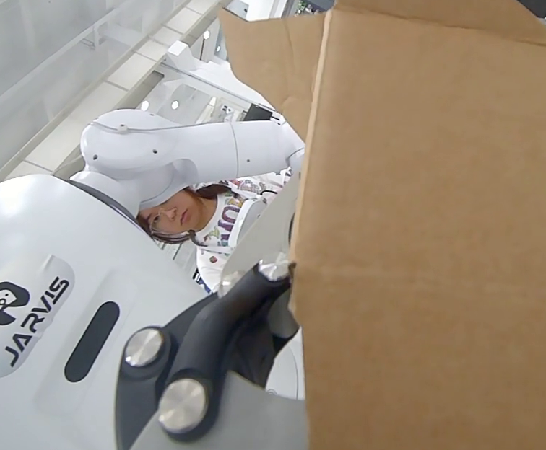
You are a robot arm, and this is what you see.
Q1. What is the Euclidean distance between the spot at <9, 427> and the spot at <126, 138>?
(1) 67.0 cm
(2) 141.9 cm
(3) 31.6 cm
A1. (3)

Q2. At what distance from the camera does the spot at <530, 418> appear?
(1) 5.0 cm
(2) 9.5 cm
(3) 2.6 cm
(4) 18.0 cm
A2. (1)

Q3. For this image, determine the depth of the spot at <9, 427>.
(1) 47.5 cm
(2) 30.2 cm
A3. (2)

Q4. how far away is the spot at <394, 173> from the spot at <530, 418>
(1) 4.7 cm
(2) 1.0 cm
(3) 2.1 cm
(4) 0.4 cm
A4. (1)

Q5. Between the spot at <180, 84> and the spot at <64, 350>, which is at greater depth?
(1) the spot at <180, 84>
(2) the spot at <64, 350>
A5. (1)

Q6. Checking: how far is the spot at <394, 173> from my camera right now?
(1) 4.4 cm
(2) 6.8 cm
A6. (2)

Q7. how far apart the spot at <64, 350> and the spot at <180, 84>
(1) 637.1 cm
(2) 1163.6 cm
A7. (1)

